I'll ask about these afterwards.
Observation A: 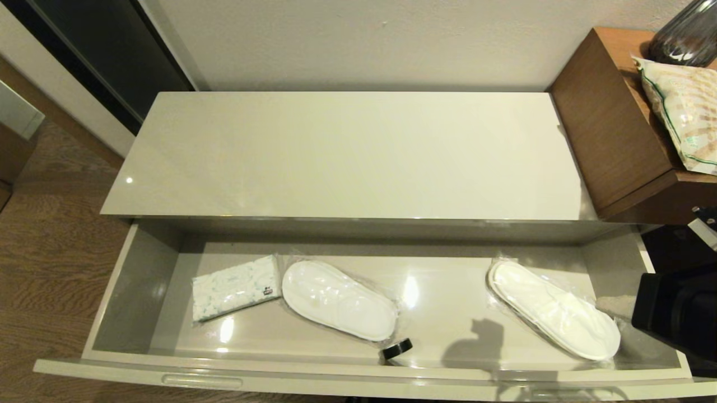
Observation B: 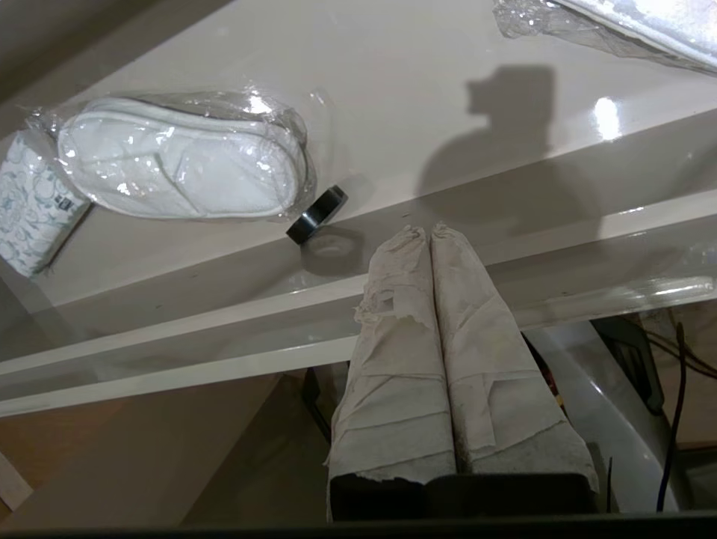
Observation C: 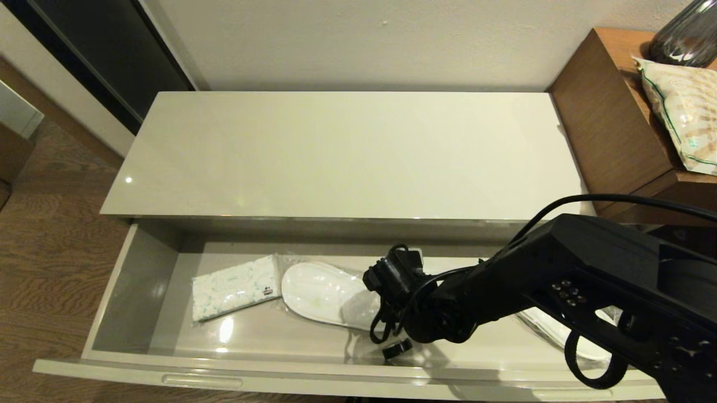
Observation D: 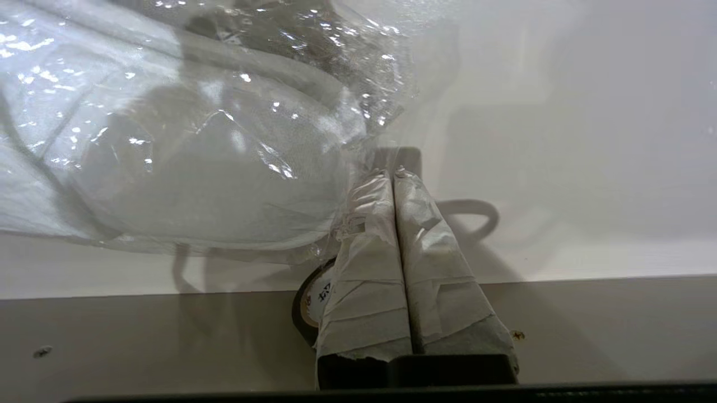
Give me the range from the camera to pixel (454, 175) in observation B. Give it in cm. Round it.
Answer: 42
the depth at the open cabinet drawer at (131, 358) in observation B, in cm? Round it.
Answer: 42
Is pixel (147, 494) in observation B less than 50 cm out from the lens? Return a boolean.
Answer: False
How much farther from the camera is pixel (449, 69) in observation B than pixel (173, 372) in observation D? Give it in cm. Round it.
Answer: 19
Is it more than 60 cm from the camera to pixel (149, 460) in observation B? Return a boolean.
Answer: True
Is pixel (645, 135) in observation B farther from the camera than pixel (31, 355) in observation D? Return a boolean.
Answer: True
